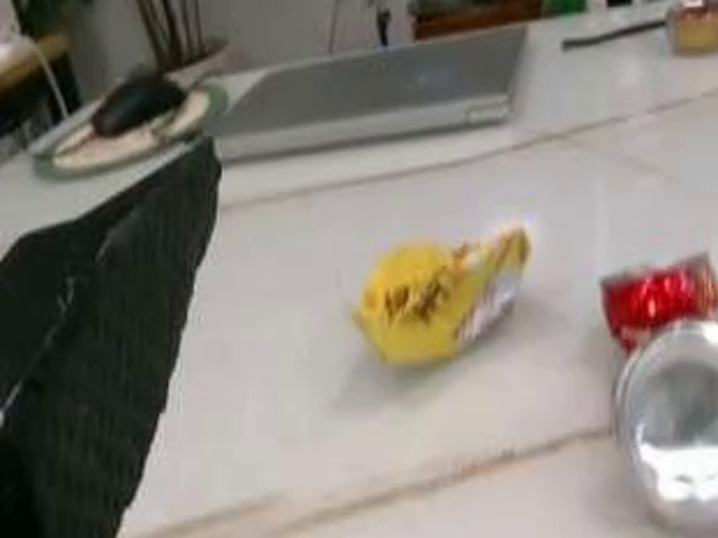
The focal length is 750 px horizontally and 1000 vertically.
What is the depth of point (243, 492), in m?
0.350
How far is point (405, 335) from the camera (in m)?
0.375
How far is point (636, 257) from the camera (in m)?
0.438
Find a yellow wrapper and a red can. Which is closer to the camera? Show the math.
Yellow wrapper: pixel (432, 299), depth ≈ 38.1 cm
Red can: pixel (642, 303), depth ≈ 34.1 cm
Compare the depths: 34.1 < 38.1
Answer: red can
